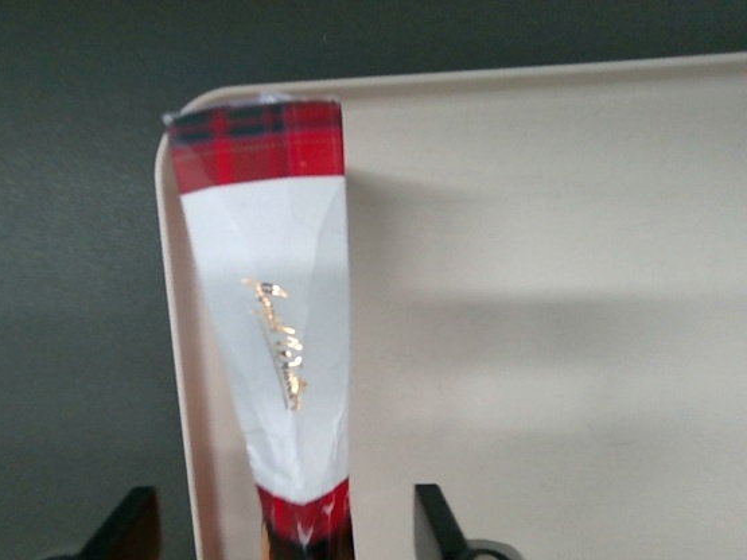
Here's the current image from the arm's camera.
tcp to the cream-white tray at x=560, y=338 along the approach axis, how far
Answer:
75 millimeters
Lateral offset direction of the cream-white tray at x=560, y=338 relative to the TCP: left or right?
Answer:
right
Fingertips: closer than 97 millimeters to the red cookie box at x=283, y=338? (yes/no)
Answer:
yes
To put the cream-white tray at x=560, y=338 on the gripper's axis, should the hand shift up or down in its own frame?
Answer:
up
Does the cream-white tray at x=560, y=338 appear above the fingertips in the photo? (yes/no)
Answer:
yes
